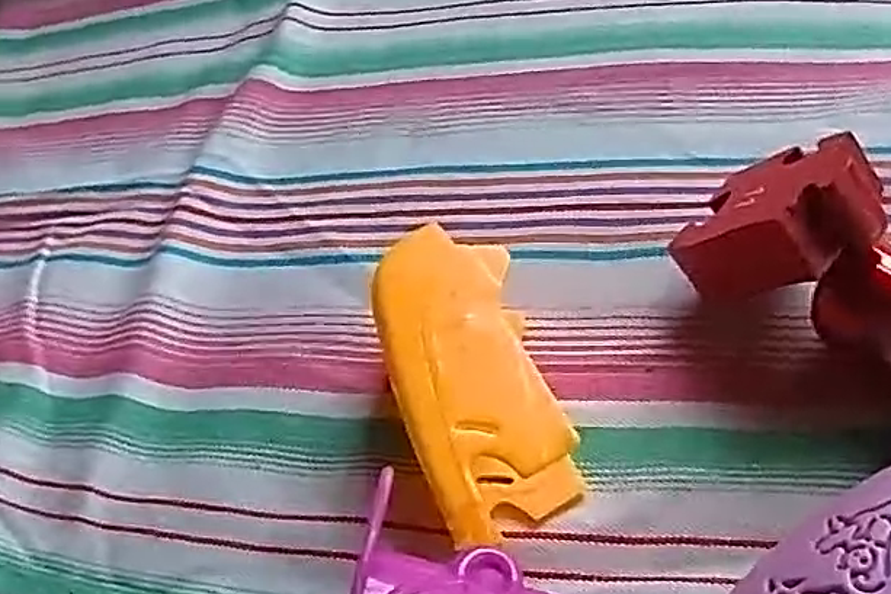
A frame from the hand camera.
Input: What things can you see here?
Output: A yellow-orange plastic piece, a shiny red object, purple plastic pieces and a cloth.
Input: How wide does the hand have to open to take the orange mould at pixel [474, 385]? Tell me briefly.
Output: About 3 cm, judging by the image.
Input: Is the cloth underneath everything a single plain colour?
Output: No, it's striped.
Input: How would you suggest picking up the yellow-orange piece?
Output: Grip it gently across its narrow sides near the middle and lift straight up.
